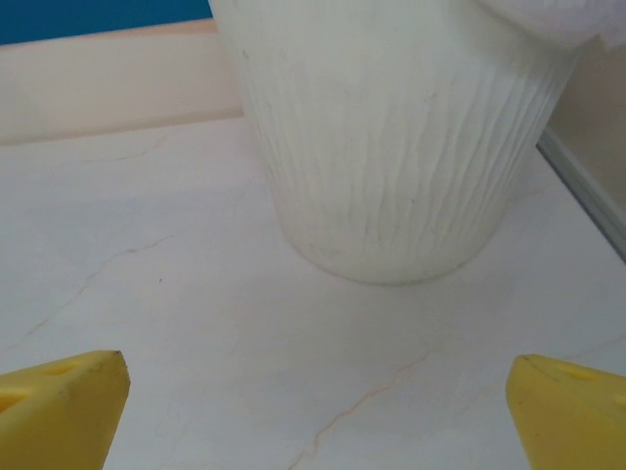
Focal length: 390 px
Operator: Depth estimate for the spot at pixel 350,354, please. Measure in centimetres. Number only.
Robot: 29.2
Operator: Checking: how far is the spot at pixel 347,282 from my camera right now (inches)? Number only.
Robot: 13.2
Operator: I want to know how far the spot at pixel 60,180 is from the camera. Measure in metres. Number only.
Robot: 0.477
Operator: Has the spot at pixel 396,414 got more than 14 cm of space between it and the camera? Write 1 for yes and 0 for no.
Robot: 1
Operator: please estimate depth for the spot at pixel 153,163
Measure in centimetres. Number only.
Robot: 48.1
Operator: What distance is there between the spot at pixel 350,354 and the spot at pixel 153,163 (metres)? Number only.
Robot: 0.348
